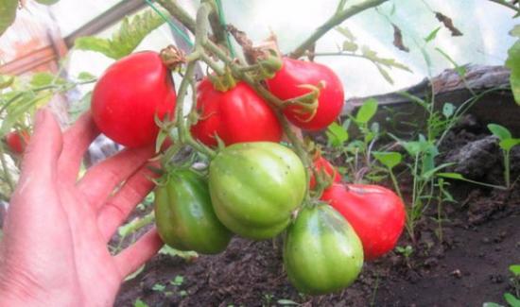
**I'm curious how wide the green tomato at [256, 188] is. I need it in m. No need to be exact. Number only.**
0.06

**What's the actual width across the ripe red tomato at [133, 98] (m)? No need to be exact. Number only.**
0.07

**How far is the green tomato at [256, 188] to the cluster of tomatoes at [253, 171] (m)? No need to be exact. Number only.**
0.01

